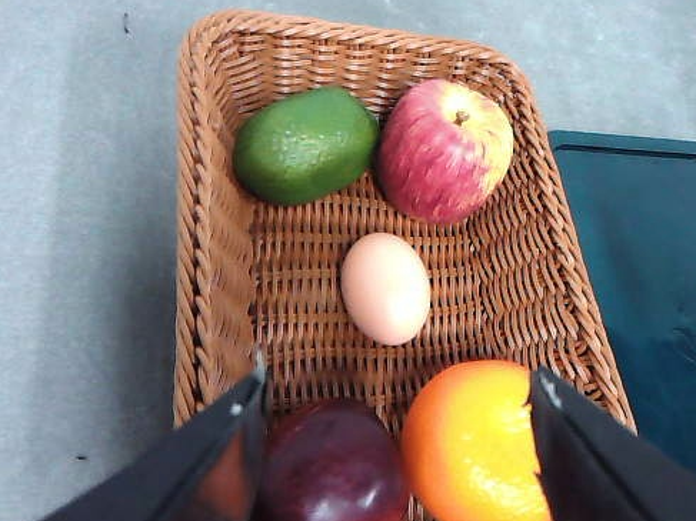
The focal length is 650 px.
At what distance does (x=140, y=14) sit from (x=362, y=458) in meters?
0.307

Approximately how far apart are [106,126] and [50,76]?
0.143 ft

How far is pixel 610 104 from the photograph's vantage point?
0.478 meters

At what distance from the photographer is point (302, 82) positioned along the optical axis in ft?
1.220

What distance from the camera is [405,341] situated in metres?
0.315

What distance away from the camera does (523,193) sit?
355 mm

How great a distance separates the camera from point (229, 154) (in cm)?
33.7

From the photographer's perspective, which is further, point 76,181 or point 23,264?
point 76,181

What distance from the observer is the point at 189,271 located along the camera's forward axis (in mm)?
276

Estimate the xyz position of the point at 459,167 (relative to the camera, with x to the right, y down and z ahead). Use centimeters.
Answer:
(5.6, -4.7, 32.2)

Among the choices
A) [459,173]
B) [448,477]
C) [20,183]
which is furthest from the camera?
[20,183]

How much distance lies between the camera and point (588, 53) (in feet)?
1.639

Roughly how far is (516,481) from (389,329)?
8.8cm

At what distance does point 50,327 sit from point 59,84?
0.468 ft

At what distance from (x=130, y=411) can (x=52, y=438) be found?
0.106 ft

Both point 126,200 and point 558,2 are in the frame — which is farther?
point 558,2

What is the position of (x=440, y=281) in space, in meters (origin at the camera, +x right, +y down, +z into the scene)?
(0.053, 0.012, 0.365)

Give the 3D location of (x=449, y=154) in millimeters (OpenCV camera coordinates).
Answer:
(51, -53, 319)

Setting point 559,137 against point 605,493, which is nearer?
point 605,493

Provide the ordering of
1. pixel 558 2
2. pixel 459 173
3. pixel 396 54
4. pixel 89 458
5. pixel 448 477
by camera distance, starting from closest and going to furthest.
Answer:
pixel 448 477
pixel 89 458
pixel 459 173
pixel 396 54
pixel 558 2

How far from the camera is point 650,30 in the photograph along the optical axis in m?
0.533

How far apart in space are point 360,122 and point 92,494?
0.269 meters

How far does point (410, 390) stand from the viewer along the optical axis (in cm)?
33.1
